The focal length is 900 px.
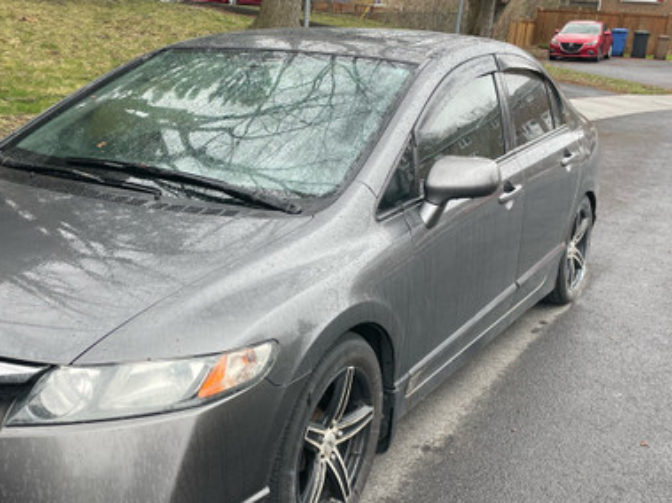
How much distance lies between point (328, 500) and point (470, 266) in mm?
1252

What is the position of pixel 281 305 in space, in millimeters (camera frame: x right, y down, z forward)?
(-161, 158, 2634)

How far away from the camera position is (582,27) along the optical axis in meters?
33.3

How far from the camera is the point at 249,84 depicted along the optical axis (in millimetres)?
3820

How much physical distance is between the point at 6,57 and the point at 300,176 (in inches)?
408

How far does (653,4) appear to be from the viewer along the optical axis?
1856 inches

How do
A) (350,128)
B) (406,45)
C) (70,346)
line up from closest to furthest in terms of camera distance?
(70,346), (350,128), (406,45)

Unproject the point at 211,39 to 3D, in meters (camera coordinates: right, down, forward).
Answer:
(-0.60, -1.02, 4.37)

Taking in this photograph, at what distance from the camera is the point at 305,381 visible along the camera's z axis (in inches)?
105

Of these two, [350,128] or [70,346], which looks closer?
[70,346]

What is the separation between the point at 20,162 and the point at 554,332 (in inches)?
127

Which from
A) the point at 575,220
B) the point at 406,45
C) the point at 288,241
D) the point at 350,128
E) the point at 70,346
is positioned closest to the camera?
the point at 70,346

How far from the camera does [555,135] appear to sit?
200 inches

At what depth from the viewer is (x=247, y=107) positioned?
12.1 ft

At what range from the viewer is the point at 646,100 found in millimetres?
20876

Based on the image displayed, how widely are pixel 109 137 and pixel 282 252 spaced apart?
1226mm

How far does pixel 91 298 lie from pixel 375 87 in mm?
1659

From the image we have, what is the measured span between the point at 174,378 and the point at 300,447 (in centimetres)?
56

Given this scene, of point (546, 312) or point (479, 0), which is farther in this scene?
point (479, 0)

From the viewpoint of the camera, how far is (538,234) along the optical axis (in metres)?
4.76

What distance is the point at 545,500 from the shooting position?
3.50m

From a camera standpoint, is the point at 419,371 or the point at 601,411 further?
the point at 601,411

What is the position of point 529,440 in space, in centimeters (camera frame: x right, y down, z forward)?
(85, 83, 400)
